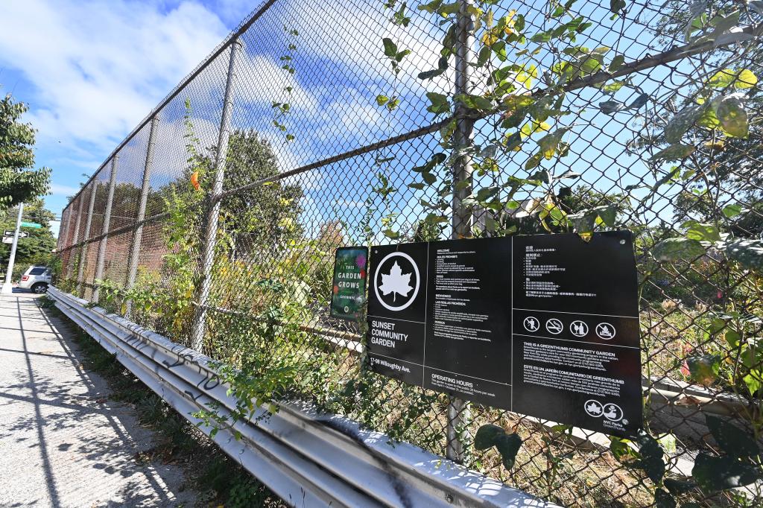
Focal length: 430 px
[INFO] farther target (the green garden sign located at (349, 283), the green leaf located at (677, 249)): The green garden sign
[INFO] the green garden sign located at (349, 283) overall length: 0.37 meters
[INFO] the green leaf located at (677, 249) longest visible dimension: 0.15 meters
